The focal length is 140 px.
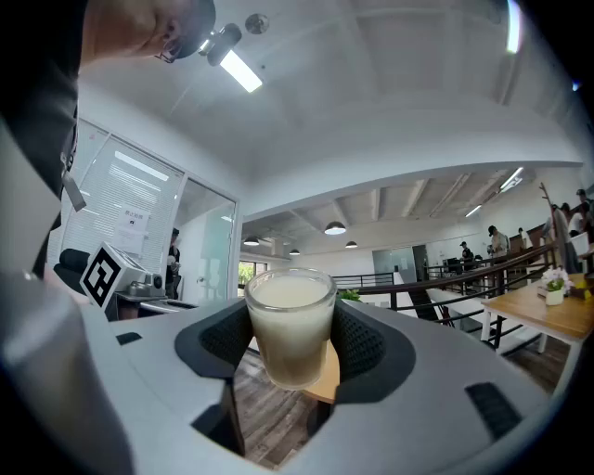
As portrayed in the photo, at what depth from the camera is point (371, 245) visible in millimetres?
6315

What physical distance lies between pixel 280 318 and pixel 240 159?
3053mm

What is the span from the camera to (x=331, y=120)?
6.731 ft

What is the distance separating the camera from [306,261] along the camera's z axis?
25.306 feet

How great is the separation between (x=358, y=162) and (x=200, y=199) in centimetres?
226.2

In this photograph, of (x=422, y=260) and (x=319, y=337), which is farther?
(x=422, y=260)

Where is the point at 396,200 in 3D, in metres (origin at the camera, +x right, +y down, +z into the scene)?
(3.993, -1.287, 4.691)

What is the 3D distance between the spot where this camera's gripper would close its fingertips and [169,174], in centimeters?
213.3

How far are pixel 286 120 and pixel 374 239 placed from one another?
6317 mm

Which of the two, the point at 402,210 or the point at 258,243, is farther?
the point at 402,210

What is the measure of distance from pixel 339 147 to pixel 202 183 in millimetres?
2082

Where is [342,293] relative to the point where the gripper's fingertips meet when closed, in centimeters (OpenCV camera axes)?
(37.3, 40.2, 87.6)

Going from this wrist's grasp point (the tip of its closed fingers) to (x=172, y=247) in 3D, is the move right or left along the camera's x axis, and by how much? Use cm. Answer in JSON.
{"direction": "left", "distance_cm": 147.4}

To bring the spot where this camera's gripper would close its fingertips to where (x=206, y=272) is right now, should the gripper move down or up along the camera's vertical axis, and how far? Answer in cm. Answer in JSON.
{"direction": "down", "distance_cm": 50.8}

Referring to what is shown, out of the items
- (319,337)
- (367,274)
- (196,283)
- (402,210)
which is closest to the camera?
(319,337)

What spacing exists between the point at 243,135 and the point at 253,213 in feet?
5.258

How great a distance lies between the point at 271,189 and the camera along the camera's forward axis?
7.521 ft

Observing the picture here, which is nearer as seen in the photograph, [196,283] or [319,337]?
[319,337]

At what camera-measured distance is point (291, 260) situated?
8.062 metres

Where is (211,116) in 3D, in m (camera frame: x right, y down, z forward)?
(-1.466, -2.064, 1.803)

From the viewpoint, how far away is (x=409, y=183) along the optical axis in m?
3.655

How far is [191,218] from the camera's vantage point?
5.463ft

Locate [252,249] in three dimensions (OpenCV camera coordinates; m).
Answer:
(-1.898, 0.701, 6.183)

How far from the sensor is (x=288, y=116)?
79.21 inches

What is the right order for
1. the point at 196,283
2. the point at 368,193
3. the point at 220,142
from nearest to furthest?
the point at 196,283
the point at 220,142
the point at 368,193

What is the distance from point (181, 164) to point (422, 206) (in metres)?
7.550

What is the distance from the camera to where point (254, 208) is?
2.364 meters
